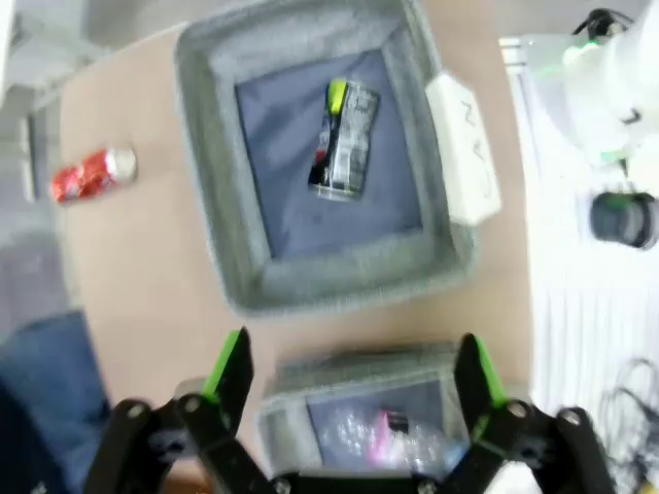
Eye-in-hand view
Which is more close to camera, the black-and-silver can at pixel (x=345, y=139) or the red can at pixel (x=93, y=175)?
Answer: the black-and-silver can
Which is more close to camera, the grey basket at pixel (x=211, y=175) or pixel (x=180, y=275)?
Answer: the grey basket at pixel (x=211, y=175)
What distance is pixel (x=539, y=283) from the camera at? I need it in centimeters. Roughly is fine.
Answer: 50 centimeters
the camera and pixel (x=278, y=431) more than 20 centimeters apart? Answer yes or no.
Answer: yes
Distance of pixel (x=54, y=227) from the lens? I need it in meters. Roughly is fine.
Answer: 1.39 meters
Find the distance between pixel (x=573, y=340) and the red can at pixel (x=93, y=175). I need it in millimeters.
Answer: 732 millimeters
